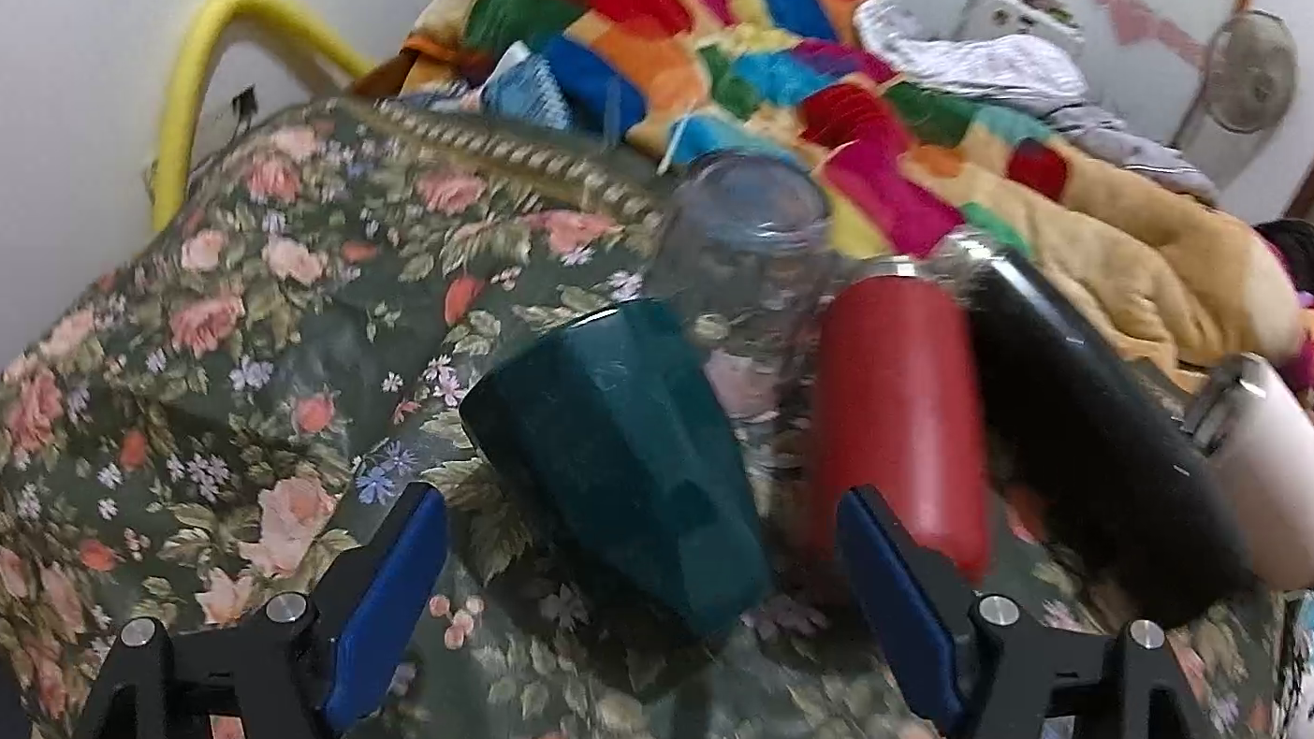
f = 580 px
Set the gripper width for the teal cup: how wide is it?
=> ~0.060 metres
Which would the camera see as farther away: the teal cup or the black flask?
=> The black flask
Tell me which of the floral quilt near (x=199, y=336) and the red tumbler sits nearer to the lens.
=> The red tumbler
